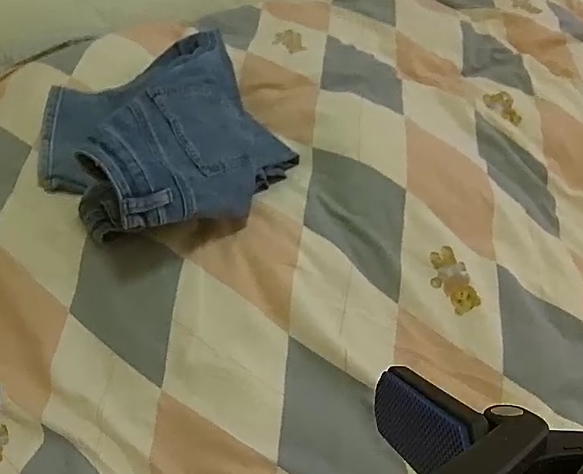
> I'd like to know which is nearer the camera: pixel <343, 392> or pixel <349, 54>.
Pixel <343, 392>.
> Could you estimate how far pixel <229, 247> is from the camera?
24.7 inches.
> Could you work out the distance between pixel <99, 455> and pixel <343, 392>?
9.1 inches.
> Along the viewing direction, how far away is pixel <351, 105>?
30.5 inches.
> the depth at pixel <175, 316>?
23.2 inches.
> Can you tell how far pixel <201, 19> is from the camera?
38.1 inches.
